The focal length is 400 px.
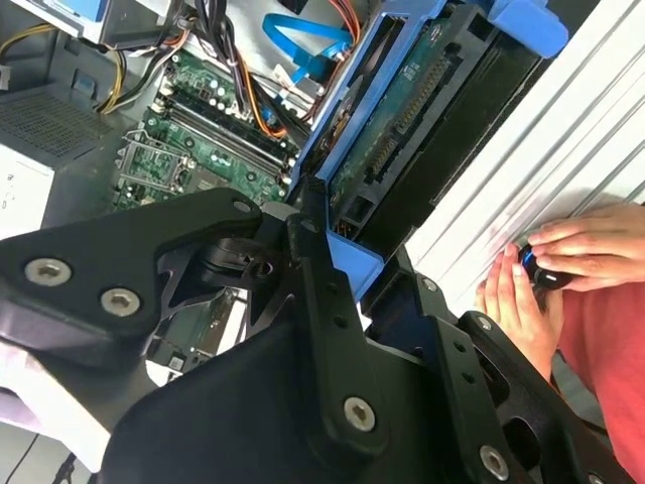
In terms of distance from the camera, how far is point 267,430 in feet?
0.205

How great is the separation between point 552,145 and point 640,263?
153 mm

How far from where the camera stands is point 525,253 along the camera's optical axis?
478 millimetres

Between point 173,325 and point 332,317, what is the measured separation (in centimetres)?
39.5

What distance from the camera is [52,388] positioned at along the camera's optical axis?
62 mm

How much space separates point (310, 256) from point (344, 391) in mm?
40

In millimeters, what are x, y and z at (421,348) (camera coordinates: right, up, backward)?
(25, -27, -98)

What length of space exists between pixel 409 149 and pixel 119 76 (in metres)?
0.361

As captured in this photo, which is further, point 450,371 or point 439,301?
point 439,301

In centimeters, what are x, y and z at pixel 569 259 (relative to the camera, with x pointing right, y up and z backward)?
(27.5, -2.1, -43.7)

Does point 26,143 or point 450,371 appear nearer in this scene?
point 450,371

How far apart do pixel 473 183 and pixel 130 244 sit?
0.447m

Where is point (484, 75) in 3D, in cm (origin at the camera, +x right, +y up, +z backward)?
(4.3, 4.3, -10.4)

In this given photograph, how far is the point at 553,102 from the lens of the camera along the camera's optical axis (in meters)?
0.417

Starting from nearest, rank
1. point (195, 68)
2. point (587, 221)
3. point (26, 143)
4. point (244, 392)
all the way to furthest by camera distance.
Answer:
point (244, 392) → point (26, 143) → point (195, 68) → point (587, 221)

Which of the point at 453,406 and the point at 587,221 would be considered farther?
the point at 587,221

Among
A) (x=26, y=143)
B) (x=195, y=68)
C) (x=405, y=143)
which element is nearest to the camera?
(x=405, y=143)

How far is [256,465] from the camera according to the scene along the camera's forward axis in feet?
0.187

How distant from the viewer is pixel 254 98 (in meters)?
0.358

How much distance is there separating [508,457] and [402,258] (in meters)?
0.073

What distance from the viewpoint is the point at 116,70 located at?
407 mm

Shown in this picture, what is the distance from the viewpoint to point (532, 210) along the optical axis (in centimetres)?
47.9

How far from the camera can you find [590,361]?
65.5cm
